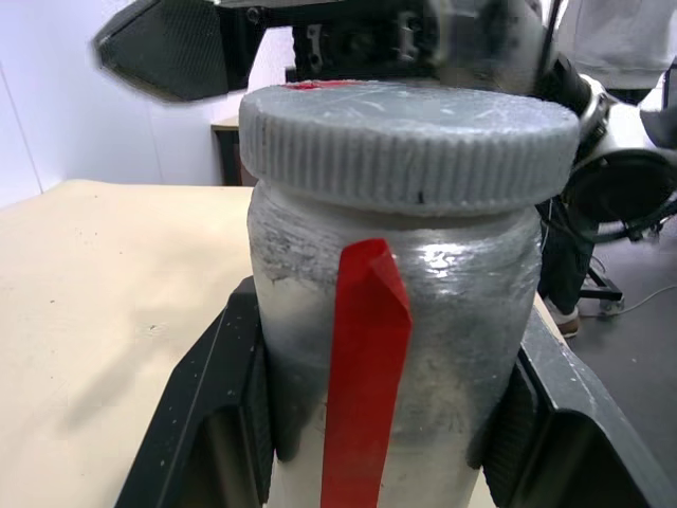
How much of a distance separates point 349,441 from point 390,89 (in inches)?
2.24

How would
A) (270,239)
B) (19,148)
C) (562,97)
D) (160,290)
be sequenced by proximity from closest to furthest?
1. (270,239)
2. (562,97)
3. (160,290)
4. (19,148)

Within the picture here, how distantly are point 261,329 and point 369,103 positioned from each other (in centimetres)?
3.9

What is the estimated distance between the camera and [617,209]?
28.7cm

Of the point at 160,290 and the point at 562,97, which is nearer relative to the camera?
the point at 562,97

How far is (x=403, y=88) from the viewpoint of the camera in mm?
73

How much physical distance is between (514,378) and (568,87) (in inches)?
10.03

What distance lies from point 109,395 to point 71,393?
30 mm

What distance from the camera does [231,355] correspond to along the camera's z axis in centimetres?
6.3

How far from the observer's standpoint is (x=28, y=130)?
67.6 cm

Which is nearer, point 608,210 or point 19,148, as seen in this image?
point 608,210

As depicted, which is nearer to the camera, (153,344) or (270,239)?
(270,239)

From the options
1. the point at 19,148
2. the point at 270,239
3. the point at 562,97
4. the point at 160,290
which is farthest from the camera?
the point at 19,148

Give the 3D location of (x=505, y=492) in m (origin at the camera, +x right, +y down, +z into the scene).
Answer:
(0.027, 0.038, 0.066)

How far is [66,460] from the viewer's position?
251 millimetres

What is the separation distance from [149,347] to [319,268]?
1.101 feet

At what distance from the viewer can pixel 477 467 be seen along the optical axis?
0.237 feet

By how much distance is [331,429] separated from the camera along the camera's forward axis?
6.1 cm

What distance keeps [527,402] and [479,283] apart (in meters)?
0.020

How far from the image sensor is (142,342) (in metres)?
0.351

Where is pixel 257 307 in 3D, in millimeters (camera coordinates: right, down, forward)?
(-14, 9, 72)

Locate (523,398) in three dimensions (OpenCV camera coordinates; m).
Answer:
(0.027, 0.021, 0.061)

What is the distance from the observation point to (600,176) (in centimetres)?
27.5
